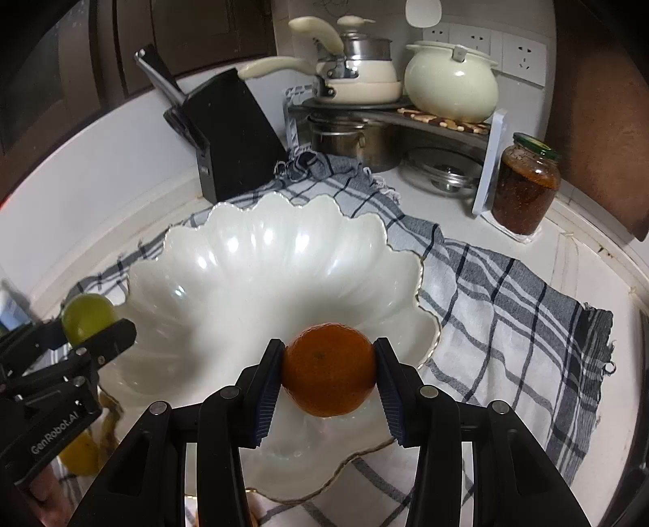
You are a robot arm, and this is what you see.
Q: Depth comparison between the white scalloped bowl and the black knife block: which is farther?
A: The black knife block.
